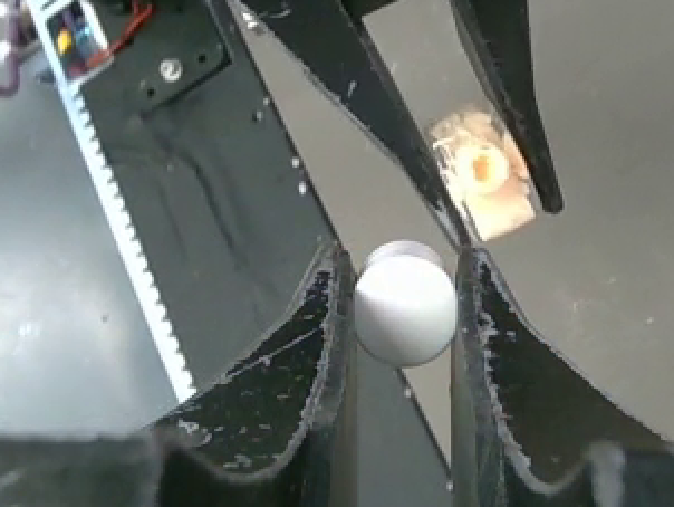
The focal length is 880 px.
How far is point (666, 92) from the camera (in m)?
0.47
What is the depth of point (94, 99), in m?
0.57
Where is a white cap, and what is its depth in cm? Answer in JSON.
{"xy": [405, 300], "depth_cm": 12.1}
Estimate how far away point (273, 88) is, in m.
0.54
